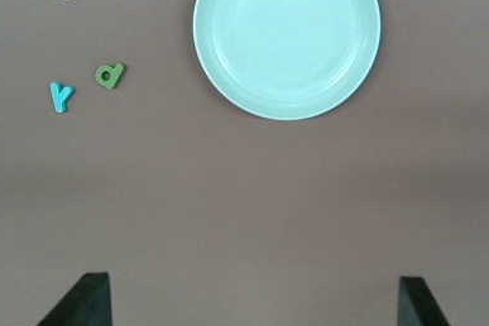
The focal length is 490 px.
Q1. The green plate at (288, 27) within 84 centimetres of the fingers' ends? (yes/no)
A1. Yes

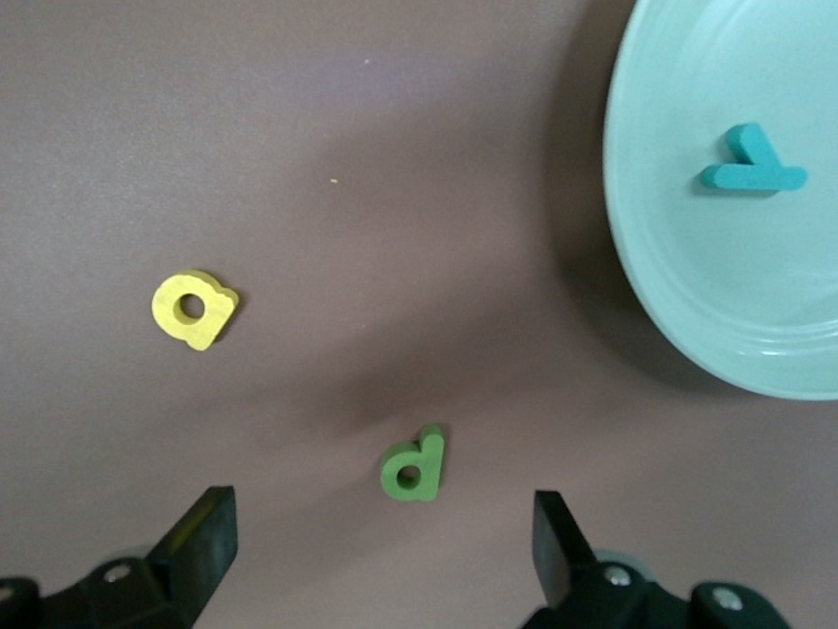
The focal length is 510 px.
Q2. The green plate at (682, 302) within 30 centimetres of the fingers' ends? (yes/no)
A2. Yes

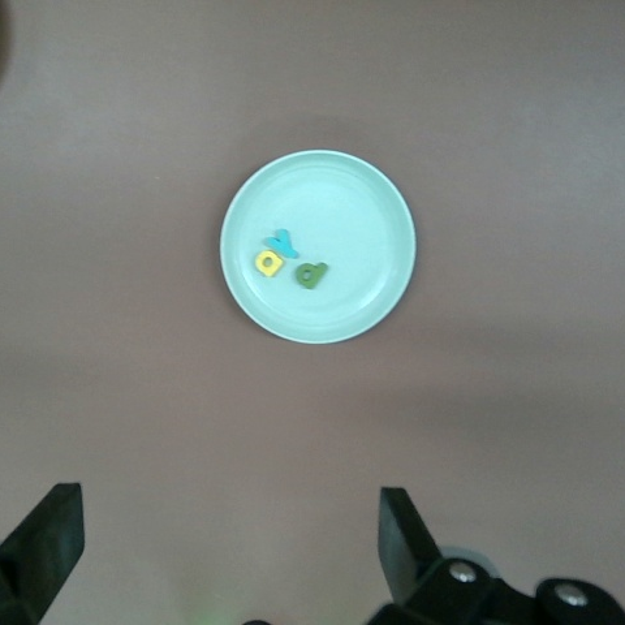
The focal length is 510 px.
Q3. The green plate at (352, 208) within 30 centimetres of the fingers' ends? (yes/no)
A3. No

